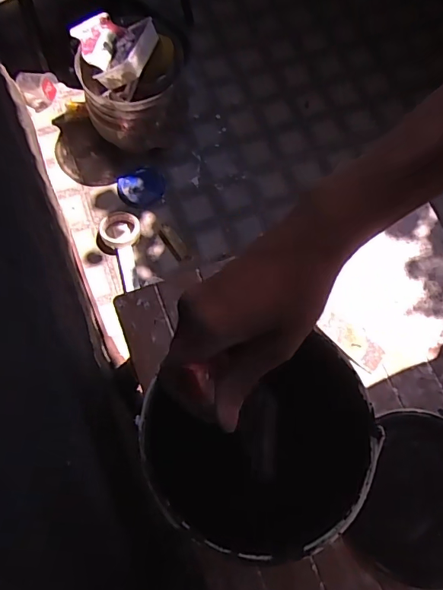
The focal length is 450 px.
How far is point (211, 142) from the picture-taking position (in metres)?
1.176

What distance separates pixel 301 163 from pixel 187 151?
0.946 feet

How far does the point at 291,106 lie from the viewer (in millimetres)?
1232

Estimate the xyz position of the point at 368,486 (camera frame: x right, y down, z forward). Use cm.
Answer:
(11.0, 14.4, 34.0)

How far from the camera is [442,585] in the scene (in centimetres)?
47.1

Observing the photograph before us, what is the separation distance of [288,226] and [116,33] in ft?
3.053

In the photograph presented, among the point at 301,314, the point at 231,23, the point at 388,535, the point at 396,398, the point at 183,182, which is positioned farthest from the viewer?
the point at 231,23

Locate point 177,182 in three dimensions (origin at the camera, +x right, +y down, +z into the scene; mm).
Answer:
(-109, -282, 1133)

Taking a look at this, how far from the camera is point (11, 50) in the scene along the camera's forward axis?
51.83 inches

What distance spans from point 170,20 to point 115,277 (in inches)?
27.88

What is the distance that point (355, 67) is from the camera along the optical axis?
1.238 m

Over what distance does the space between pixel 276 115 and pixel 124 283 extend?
60.4 centimetres

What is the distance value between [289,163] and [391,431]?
801mm

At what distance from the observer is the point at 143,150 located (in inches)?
43.41

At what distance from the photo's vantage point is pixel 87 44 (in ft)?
3.214

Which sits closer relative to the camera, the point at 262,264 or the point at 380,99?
the point at 262,264

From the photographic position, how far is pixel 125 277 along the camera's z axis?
1065 millimetres

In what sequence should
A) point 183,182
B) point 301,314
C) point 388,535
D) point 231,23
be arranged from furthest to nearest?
point 231,23 > point 183,182 > point 388,535 > point 301,314

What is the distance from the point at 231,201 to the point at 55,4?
660 mm

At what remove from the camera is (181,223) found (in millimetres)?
1088

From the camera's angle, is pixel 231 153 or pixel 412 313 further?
pixel 231 153

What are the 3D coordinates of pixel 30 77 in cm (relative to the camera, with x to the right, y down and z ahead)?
(-48.4, -55.1, 115.3)

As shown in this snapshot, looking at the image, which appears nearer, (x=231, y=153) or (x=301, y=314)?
(x=301, y=314)
